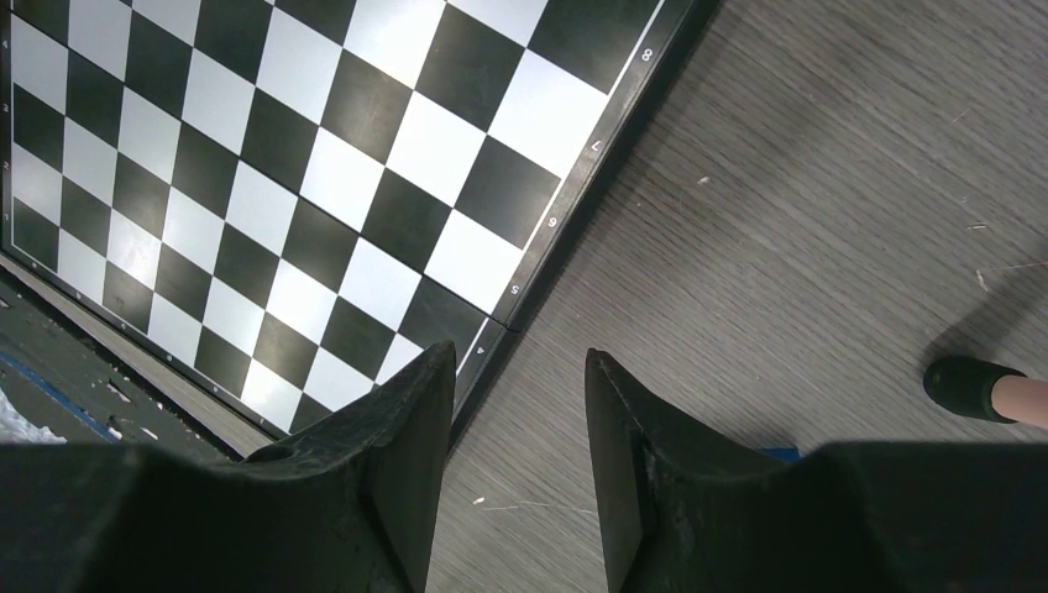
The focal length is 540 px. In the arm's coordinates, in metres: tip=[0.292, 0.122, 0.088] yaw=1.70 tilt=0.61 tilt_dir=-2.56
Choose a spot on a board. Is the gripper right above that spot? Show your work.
Board: at (303, 167)
Spot straight below the gripper: (574, 278)
Gap right in the picture ≈ -0.112 m
Gap up in the picture ≈ 0.042 m
Picture right, in the arm's axes = (cos(yaw), sin(yaw)) = (cos(1.70), sin(1.70)) = (-0.129, 0.992)
Picture up, in the arm's axes = (-sin(yaw), cos(yaw)) = (-0.992, -0.129)
Move = gap right * picture right + gap up * picture up = -0.112 * (-0.129, 0.992) + 0.042 * (-0.992, -0.129) = (-0.027, -0.117) m
Target = tip + move = (0.292, 0.122) + (-0.027, -0.117) = (0.265, 0.005) m
Length of the move = sqrt((-0.027)^2 + (-0.117)^2) = 0.120 m
Lined up (within 0.02 m)? 0.120 >= 0.02, so no
